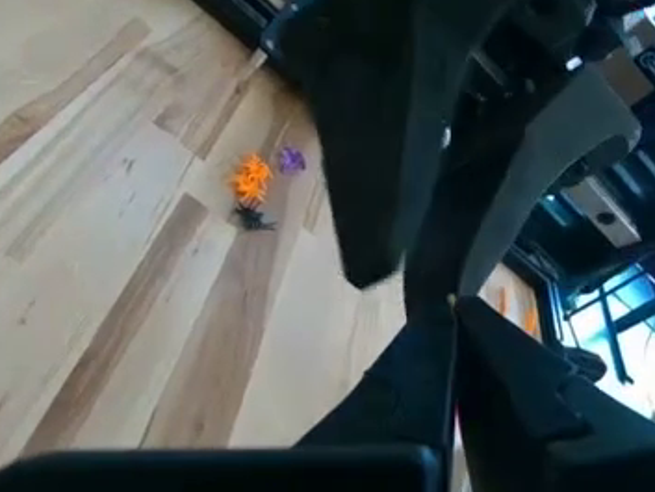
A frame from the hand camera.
Question: distance from camera to the spot at pixel (557, 407)? (Unit: mm) Return JSON.
Answer: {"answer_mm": 64}

Question: depth of the spot at pixel (518, 77)
(Unit: mm) Return JSON.
Answer: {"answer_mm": 161}

Question: Depth to the spot at pixel (69, 45), please. (Unit: mm) Return JSON.
Answer: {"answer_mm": 425}

Question: Please tell me whether the spot at pixel (281, 121) or the spot at pixel (190, 361) is farther from the camera. Return JSON.
Answer: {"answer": "spot at pixel (281, 121)"}

Question: Estimate depth: the spot at pixel (312, 171). (Unit: mm) Return JSON.
Answer: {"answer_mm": 535}

Question: Depth to the spot at pixel (258, 381), please. (Unit: mm) Return JSON.
Answer: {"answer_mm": 372}

Question: Measure the spot at pixel (518, 77) to the spot at pixel (69, 45), straight line. (Unit: mm) Return JSON.
Answer: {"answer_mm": 359}

